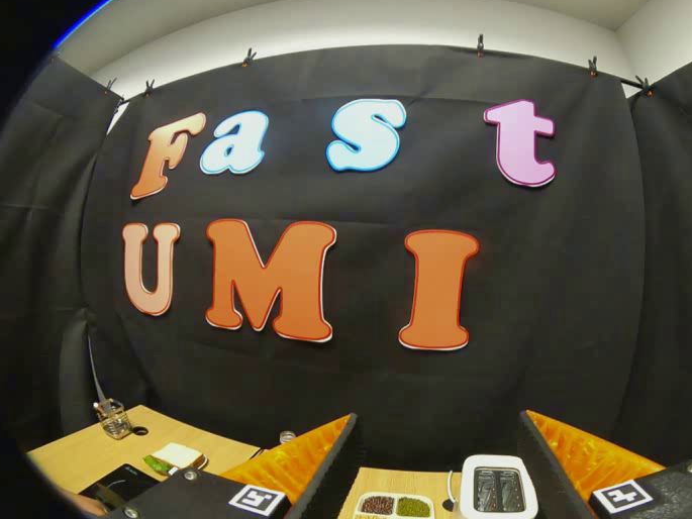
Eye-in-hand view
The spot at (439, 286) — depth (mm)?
583
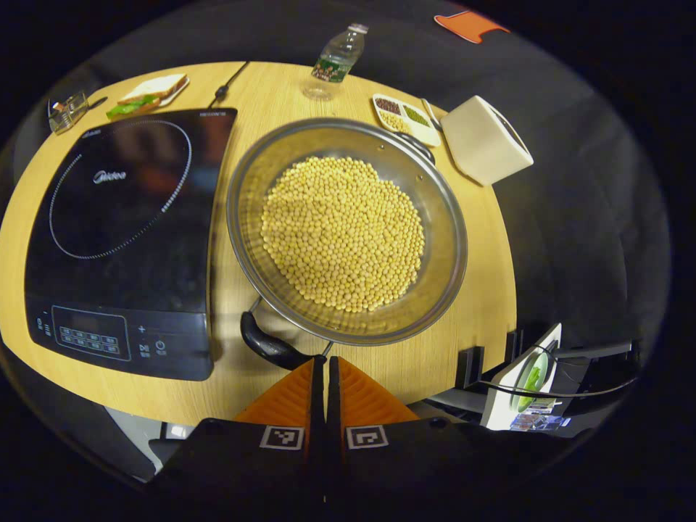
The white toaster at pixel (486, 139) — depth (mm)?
290
